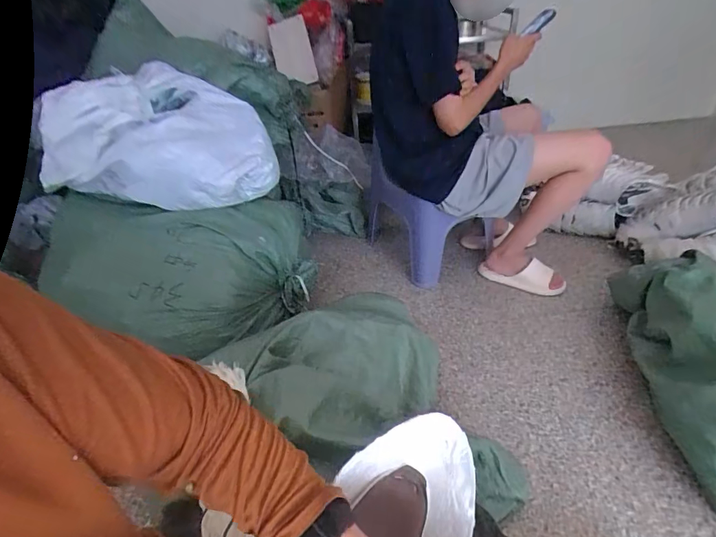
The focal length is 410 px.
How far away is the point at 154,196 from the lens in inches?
45.35

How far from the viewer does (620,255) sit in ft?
4.66

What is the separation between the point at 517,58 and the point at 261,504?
1.19m

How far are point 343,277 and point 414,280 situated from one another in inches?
9.97

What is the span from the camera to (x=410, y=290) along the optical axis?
1.41 metres

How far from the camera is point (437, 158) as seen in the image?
1307 mm

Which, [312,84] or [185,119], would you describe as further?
[312,84]

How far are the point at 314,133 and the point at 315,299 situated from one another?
84.8 centimetres

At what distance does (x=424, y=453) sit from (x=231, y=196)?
3.107 ft

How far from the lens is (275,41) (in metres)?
2.07

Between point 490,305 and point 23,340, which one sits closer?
point 23,340

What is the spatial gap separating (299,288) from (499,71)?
2.622 ft

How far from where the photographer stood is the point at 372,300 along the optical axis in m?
1.08

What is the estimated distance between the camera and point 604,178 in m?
1.48

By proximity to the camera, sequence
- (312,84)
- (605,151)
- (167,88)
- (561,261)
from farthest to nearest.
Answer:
(312,84) → (561,261) → (167,88) → (605,151)

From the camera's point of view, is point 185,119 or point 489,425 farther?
point 185,119

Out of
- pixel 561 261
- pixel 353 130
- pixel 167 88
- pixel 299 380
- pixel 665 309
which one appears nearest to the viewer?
pixel 299 380

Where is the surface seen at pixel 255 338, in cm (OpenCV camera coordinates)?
(-24.1, 16.4, 97.3)

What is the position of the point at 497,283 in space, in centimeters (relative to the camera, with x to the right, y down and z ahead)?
(46.9, 5.0, 139.0)

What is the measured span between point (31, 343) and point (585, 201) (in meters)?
1.69

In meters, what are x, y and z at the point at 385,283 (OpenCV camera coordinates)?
(0.098, 0.054, 1.446)

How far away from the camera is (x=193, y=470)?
0.34 metres

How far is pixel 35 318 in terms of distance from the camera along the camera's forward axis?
9.17 inches
